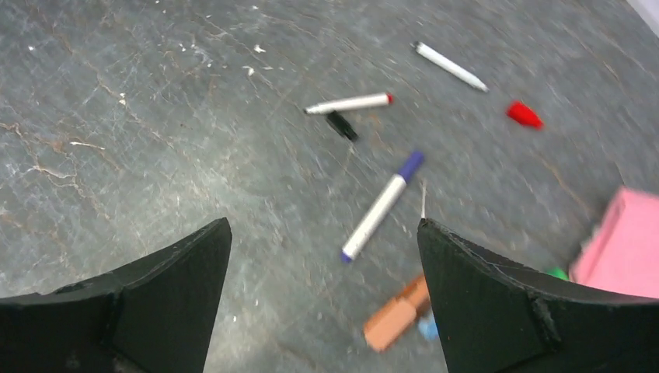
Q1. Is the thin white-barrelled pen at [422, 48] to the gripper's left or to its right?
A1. right

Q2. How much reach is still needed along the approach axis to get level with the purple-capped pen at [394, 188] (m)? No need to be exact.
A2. around 0.11 metres

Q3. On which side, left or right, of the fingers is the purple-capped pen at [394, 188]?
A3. right

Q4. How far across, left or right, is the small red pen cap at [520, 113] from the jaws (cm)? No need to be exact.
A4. 19 centimetres right

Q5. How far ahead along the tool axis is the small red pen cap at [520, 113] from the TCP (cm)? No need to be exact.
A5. around 18 centimetres

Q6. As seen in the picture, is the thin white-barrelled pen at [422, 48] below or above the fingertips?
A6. above

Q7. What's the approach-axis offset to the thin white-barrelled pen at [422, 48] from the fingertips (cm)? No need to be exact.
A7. around 23 centimetres

